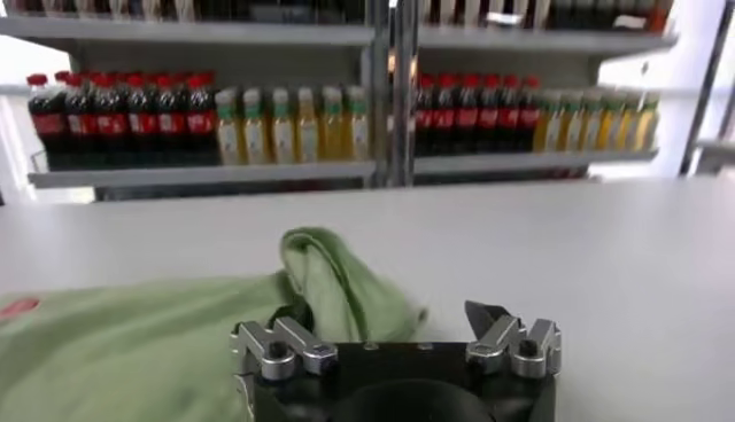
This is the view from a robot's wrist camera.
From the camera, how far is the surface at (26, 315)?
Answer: Around 25.9 centimeters
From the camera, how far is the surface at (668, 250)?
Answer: Around 38.9 centimeters
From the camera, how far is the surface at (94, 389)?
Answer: Around 21.1 centimeters
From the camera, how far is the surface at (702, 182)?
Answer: Around 65.0 centimeters
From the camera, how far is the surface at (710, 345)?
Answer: Around 25.1 centimeters
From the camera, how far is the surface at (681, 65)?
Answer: Around 189.7 centimeters
